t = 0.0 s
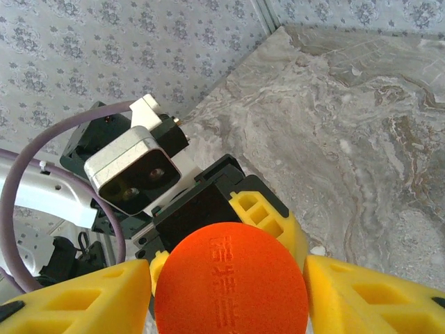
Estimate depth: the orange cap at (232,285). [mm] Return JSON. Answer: {"estimate_mm": 83}
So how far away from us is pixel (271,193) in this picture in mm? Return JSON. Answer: {"estimate_mm": 171}
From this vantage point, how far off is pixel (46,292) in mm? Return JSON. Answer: {"estimate_mm": 69}
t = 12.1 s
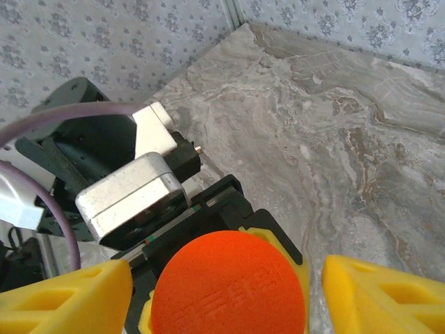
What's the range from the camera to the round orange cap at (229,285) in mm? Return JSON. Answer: {"estimate_mm": 85}
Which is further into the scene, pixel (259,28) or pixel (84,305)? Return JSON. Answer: {"estimate": "pixel (259,28)"}
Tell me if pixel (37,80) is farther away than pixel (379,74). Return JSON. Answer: {"estimate": true}
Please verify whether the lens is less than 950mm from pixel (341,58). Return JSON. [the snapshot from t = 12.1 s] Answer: {"estimate": true}
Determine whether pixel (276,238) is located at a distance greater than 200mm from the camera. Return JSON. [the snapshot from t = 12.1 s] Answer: {"estimate": false}
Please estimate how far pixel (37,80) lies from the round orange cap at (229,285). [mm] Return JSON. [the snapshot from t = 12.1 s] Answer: {"estimate_mm": 702}
